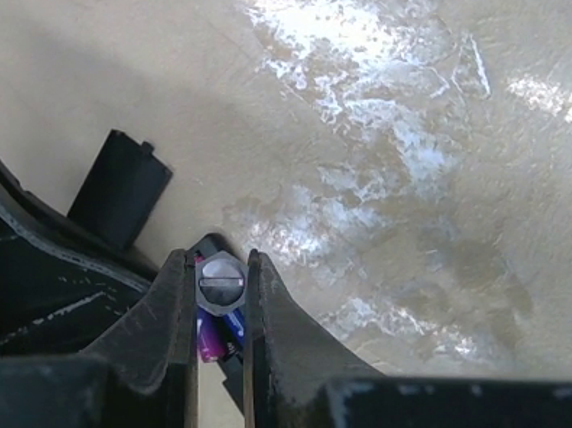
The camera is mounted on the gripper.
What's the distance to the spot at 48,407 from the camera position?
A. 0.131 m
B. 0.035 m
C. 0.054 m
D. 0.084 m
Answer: B
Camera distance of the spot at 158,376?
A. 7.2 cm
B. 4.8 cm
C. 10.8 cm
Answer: A
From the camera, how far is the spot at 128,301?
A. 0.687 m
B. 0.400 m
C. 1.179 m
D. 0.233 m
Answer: D
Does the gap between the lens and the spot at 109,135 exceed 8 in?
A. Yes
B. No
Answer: A
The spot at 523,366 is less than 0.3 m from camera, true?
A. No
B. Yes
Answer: B
